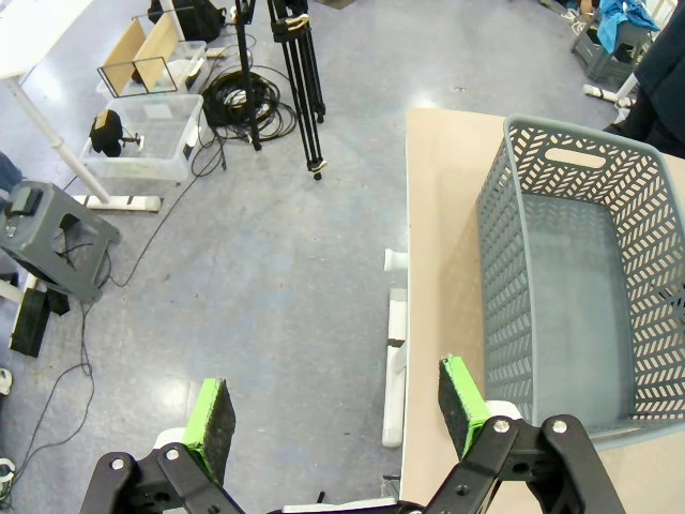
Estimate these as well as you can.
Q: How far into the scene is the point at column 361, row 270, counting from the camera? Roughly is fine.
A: 1.3 meters
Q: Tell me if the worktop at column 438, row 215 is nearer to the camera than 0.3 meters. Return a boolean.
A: false
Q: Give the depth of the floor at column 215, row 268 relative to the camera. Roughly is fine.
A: 1.3 meters
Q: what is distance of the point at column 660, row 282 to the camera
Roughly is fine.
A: 0.3 meters
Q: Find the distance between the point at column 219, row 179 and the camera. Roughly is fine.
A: 1.5 meters
